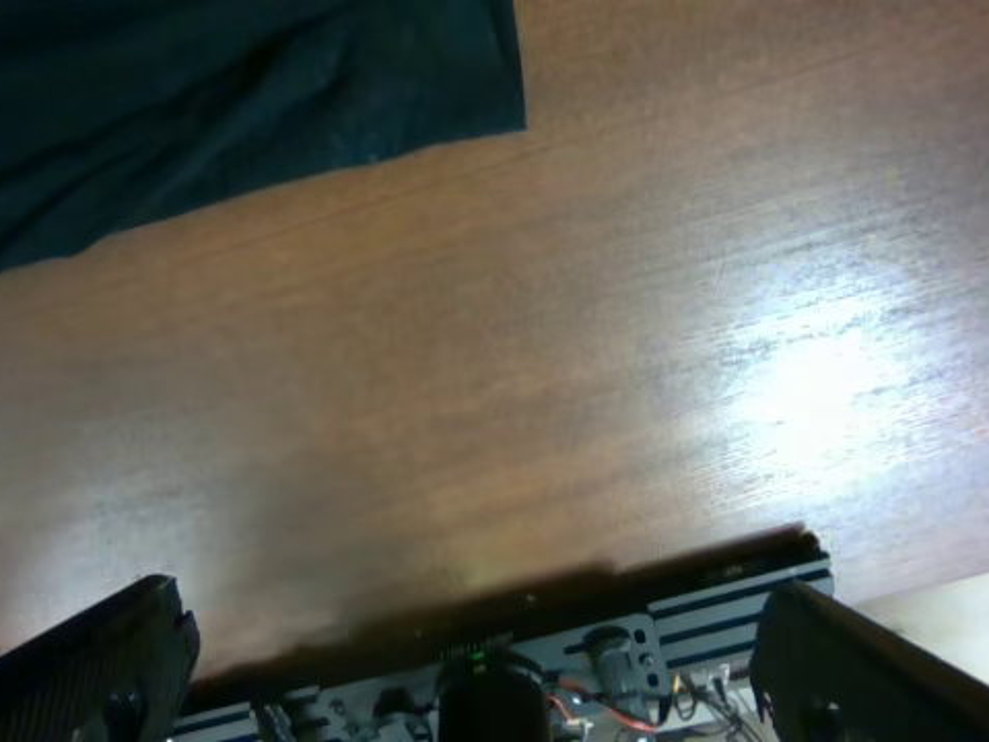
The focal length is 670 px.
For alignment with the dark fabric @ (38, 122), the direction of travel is left.
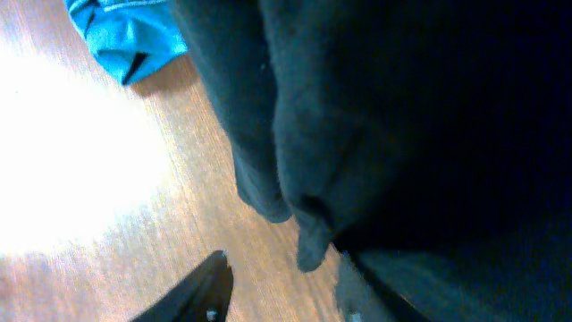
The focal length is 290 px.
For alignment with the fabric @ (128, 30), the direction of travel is left.
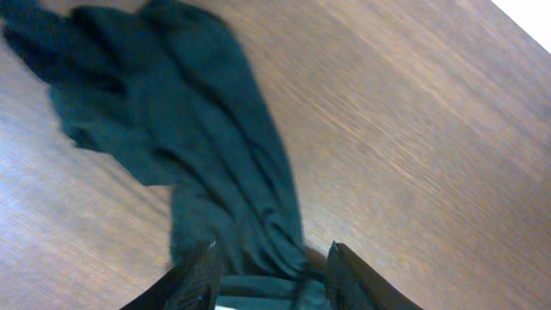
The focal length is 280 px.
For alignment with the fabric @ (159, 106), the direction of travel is left.
